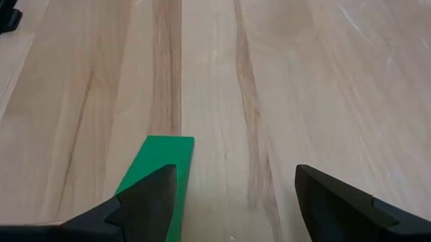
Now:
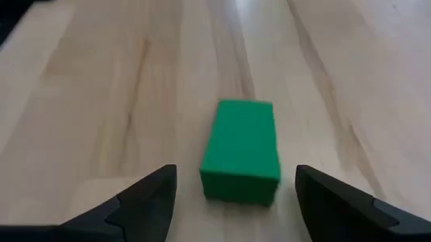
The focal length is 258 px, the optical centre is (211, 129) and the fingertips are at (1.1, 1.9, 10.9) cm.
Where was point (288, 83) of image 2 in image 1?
[215, 114]
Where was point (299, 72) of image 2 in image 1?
[229, 97]
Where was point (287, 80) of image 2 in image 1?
[216, 110]
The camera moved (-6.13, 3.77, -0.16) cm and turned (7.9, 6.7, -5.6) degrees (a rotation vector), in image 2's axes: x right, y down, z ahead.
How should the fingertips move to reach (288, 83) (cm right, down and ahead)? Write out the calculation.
Match in image 1: (215, 114)
Lens distortion: small
Without the rotation = (215, 114) rotated by (-7.9, -6.7, 5.6) degrees = (184, 149)
Parallax in x = 184 - 288 = -104 px
Pixels from centre = 184 - 211 = -27 px
Depth = (focal length × move right - pixels from centre × move ahead) / parallax = (258 × (-6.13) - (-27) × (-0.16)) / (-104) = (-1581.54 - 4.32) / (-104) = -1585.86 / (-104) = 15.2 cm
Right of the camera = (x - centre x) × depth / focal length = (288 - 211) × 15.2 / 258 = 4.5 cm
Down from the camera = (y - centre y) × depth / focal length = (83 - 129) × 15.2 / 258 = -2.7 cm
From the fingertips = (right, down, depth) - fingertips = (4.5, -2.7, 15.2) - (1.1, 1.9, 10.9) = (3.4, -4.6, 4.3) cm
Is that point where the fingertips would close? no
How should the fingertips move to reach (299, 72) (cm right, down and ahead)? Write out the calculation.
Match in image 1: (229, 97)
Lens distortion: small
Without the rotation = (229, 97) rotated by (-7.9, -6.7, 5.6) degrees = (200, 133)
Parallax in x = 200 - 299 = -99 px
Pixels from centre = 200 - 211 = -11 px
Depth = (focal length × move right - pixels from centre × move ahead) / parallax = (258 × (-6.13) - (-11) × (-0.16)) / (-99) = (-1581.54 - 1.76) / (-99) = -1583.3 / (-99) = 16.0 cm
Right of the camera = (x - centre x) × depth / focal length = (299 - 211) × 16.0 / 258 = 5.5 cm
Down from the camera = (y - centre y) × depth / focal length = (72 - 129) × 16.0 / 258 = -3.5 cm
From the fingertips = (right, down, depth) - fingertips = (5.5, -3.5, 16.0) - (1.1, 1.9, 10.9) = (4.4, -5.4, 5.1) cm
Is that point where the fingertips would close? no
